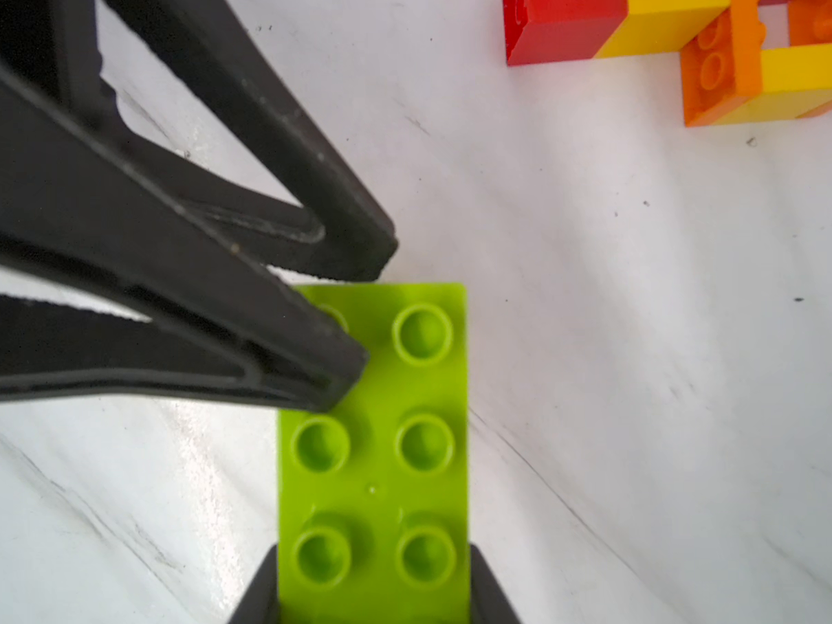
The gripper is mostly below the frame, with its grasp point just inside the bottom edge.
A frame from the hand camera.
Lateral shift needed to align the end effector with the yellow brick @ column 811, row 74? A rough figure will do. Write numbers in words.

sixteen centimetres to the right

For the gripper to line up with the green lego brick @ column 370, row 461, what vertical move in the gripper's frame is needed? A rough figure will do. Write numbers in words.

three centimetres up

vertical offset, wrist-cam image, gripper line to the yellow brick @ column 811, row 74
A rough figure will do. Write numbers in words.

nine centimetres up

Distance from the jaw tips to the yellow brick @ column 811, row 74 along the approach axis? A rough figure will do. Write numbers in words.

thirteen centimetres

